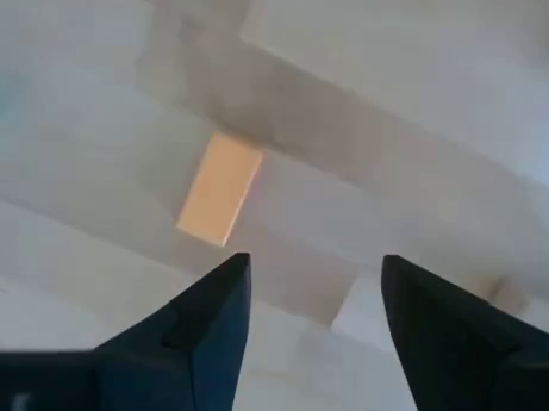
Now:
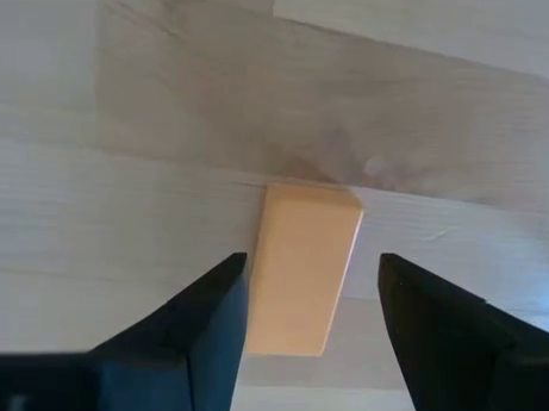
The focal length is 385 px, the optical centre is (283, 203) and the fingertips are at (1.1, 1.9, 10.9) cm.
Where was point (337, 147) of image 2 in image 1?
[258, 118]
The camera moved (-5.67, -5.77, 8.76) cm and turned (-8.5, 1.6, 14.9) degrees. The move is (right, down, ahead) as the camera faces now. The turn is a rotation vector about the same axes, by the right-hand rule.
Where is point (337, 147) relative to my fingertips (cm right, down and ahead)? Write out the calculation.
Match in image 1: (258, 118)
Lens distortion: small
Without the rotation = (258, 118) rotated by (8.5, -1.6, -14.9) degrees = (216, 67)
Disparity in x = 216 - 337 = -121 px
Pixels from centre = 216 - 283 = -67 px
Depth = (focal length * move right - pixels from centre * move ahead) / disparity = (385 * (-5.67) - (-67) * 8.76) / (-121) = (-2182.95 - (-586.92)) / (-121) = -1596.03 / (-121) = 13.2 cm
Right of the camera = (x - centre x) * depth / focal length = (337 - 283) * 13.2 / 385 = 1.9 cm
Down from the camera = (y - centre y) * depth / focal length = (147 - 203) * 13.2 / 385 = -1.9 cm
Offset = (right, down, depth) - fingertips = (1.9, -1.9, 13.2) - (1.1, 1.9, 10.9) = (0.8, -3.8, 2.3) cm
Would closing now pinch that exact spot? no
